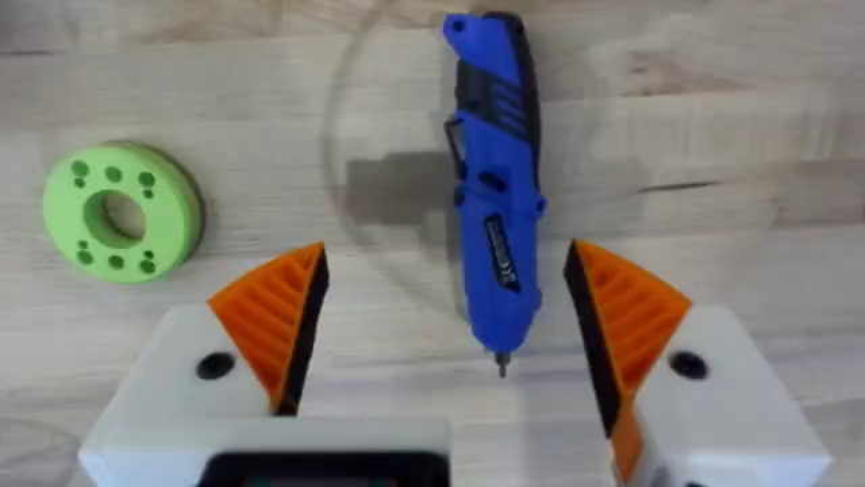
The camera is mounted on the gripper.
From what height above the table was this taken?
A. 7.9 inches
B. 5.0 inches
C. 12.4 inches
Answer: C
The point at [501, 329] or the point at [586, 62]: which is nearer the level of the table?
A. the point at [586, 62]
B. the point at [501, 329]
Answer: A
